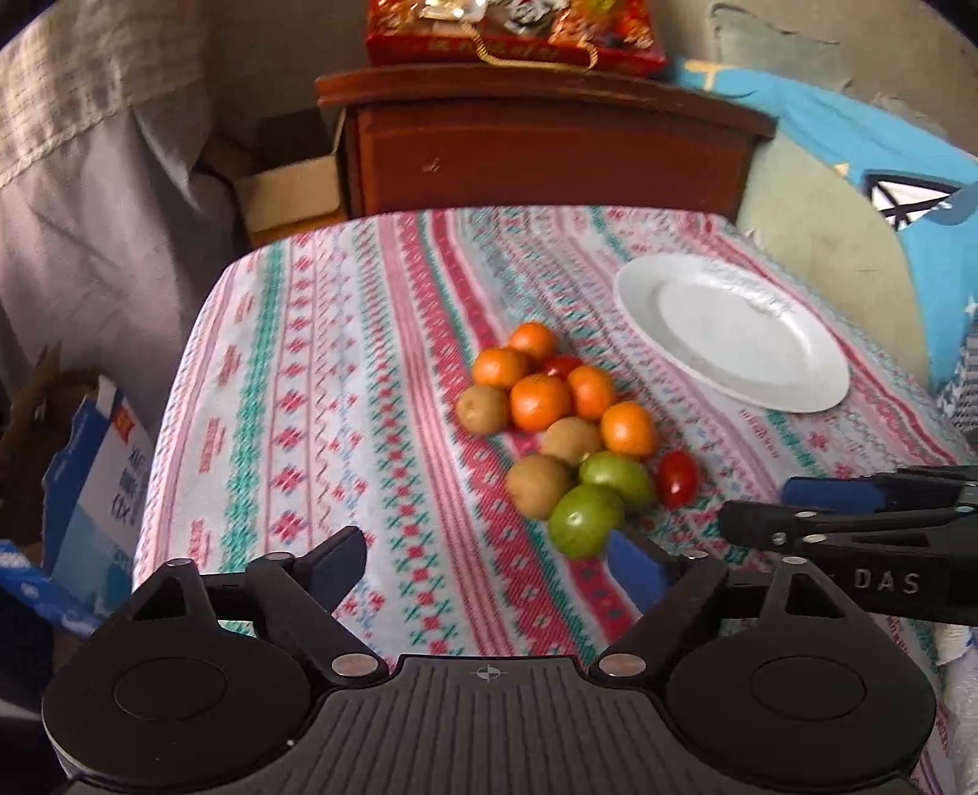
If I want to set a napkin beside the brownish fruit at (483, 406) on the side away from the red tomato at (677, 481), which side of the brownish fruit at (483, 406) is that in the image, left or right?
=> Left.
In a horizontally flipped copy of this photo, is the brownish fruit at (483, 406) to the right or left of the red tomato at (677, 481)?
=> Right.
